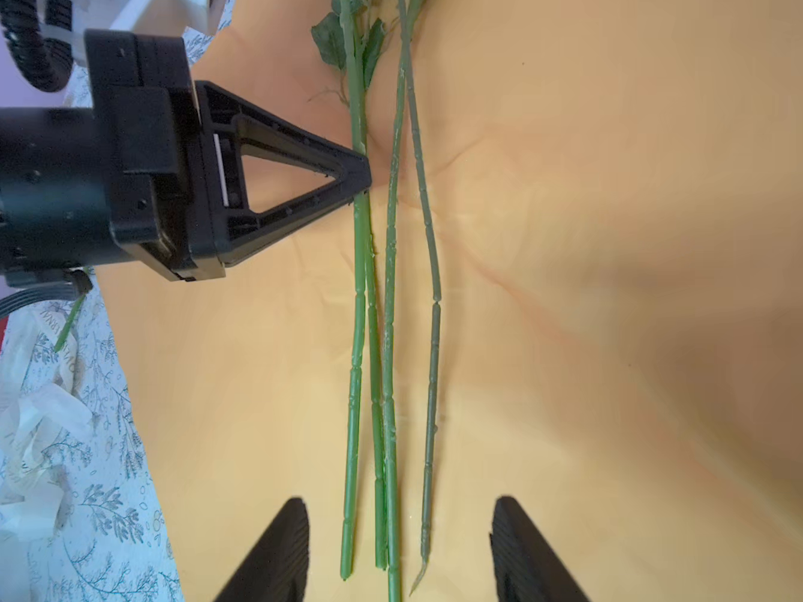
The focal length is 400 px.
Question: Is the gripper going to be short of the orange wrapping sheet at (x=701, y=125) even after moving 20 centimetres in the direction it points? (yes/no)
Answer: no

Question: Is the orange wrapping sheet at (x=701, y=125) leftward or rightward of the gripper?
Answer: right

Question: To aim the TCP right at the orange wrapping sheet at (x=701, y=125), is that up or down in the image?
Answer: up

